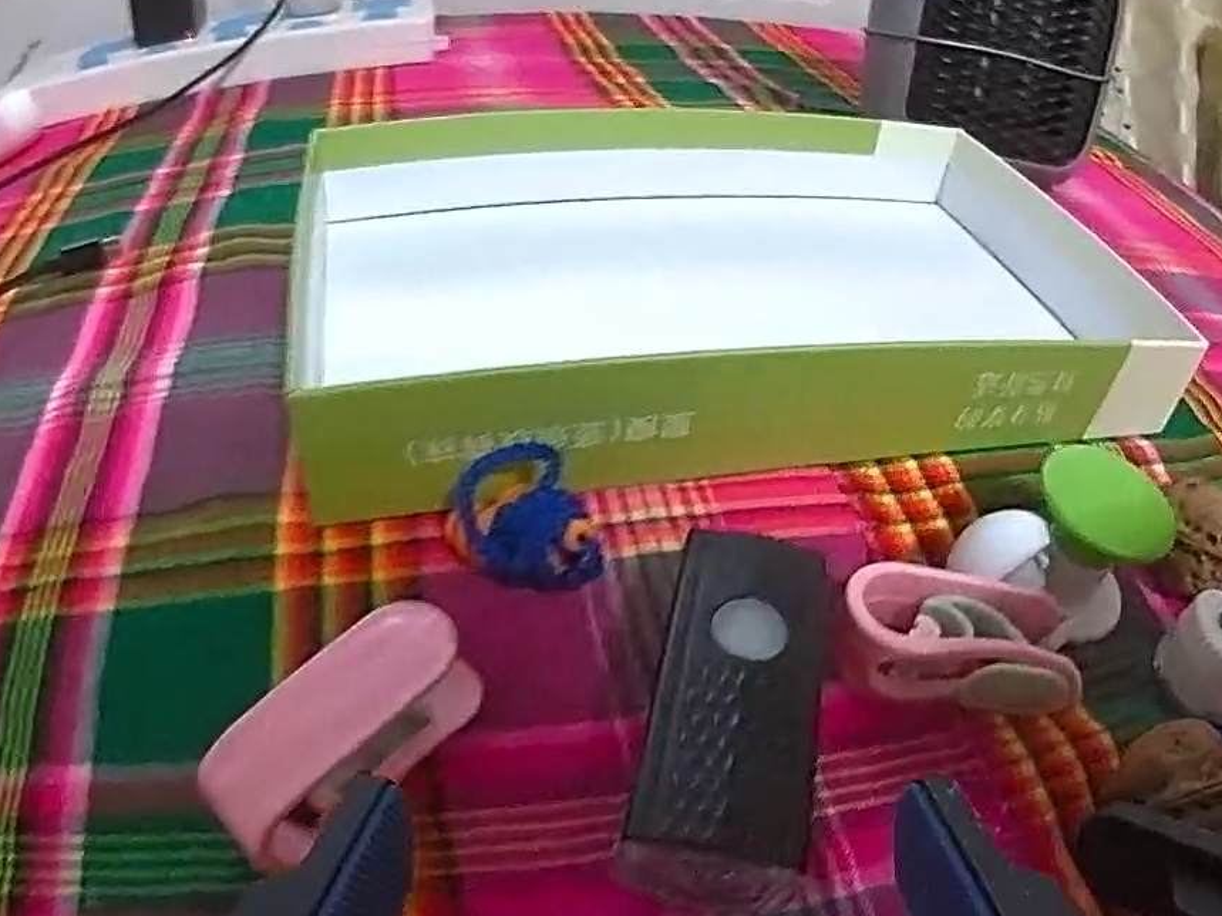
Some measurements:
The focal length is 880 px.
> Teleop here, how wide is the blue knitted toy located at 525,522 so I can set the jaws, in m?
About 0.024 m.
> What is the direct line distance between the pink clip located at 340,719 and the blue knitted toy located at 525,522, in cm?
About 5.4 cm.
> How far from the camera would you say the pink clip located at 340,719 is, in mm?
About 122 mm.
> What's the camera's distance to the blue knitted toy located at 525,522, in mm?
About 161 mm.
